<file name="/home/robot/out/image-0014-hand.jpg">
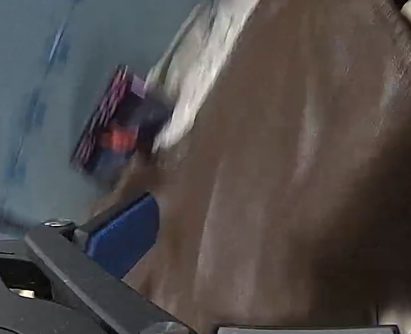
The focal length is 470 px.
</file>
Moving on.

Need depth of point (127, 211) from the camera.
The distance from the camera to point (127, 211) is 124 millimeters.
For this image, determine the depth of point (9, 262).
By my estimate, point (9, 262) is 86 millimeters from the camera.
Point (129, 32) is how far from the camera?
Point (129, 32) is at a depth of 488 millimeters.
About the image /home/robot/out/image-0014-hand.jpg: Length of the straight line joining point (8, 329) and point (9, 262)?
A string stretched from point (8, 329) to point (9, 262) would measure 24 millimeters.
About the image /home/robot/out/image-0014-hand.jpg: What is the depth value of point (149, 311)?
The depth of point (149, 311) is 71 millimeters.
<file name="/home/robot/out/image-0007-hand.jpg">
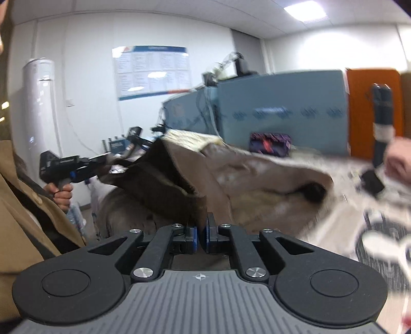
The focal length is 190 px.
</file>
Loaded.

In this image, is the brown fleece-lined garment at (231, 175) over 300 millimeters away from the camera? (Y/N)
Y
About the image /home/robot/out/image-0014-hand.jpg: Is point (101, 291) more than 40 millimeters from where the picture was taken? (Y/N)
Y
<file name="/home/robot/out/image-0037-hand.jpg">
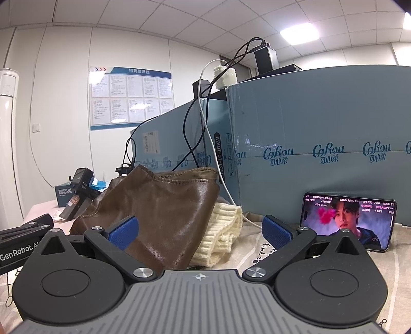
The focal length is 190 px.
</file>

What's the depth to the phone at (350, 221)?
The phone at (350, 221) appears at a camera distance of 206 millimeters.
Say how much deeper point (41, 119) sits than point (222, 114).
Measured from the camera, point (41, 119) sits behind point (222, 114) by 961 millimeters.
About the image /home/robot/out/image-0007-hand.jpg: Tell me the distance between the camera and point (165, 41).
The camera's distance to point (165, 41) comes out to 2364 millimeters.
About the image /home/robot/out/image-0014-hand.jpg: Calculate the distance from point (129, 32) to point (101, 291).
The distance separating point (129, 32) and point (101, 291) is roughly 446 millimeters.
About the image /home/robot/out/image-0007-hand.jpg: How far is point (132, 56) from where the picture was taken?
From where the picture was taken, point (132, 56) is about 2149 millimeters away.
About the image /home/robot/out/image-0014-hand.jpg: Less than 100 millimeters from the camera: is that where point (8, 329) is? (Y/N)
Y
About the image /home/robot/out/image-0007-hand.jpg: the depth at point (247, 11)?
Point (247, 11) lies at roughly 2285 millimeters from the camera.
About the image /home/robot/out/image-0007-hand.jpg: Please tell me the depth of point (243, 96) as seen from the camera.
Along the camera's viewing axis, point (243, 96) is 639 millimeters out.
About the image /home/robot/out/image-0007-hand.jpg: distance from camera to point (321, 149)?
Looking through the camera, point (321, 149) is about 507 millimeters away.
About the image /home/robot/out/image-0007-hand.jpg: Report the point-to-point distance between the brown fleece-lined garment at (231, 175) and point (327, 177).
Straight-line distance, the brown fleece-lined garment at (231, 175) to point (327, 177): 210 millimeters.
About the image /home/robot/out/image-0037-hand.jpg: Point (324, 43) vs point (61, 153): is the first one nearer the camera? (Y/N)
N
